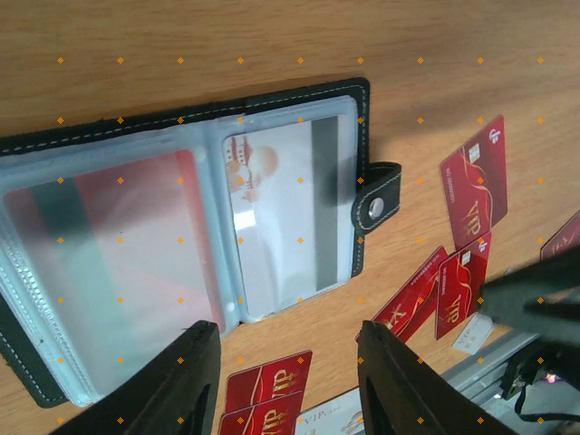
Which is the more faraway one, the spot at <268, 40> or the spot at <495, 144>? spot at <495, 144>
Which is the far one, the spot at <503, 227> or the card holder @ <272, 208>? spot at <503, 227>
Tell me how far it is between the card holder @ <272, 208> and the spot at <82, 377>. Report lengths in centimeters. 9.2
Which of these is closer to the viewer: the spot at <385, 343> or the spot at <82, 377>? spot at <385, 343>
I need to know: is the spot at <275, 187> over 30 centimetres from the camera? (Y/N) N
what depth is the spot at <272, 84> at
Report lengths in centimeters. 13.2
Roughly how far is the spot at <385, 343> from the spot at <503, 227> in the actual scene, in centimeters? 23.4
